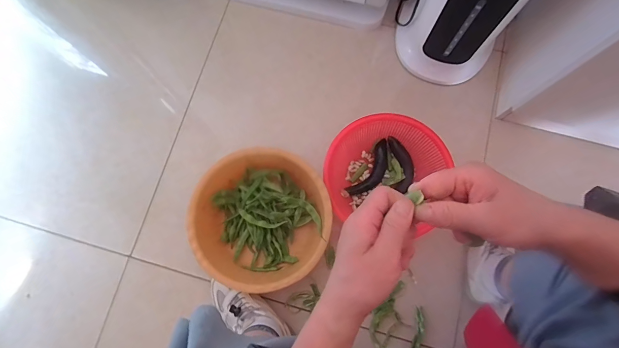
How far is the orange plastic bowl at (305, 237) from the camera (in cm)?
73.3
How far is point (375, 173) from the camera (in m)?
0.748
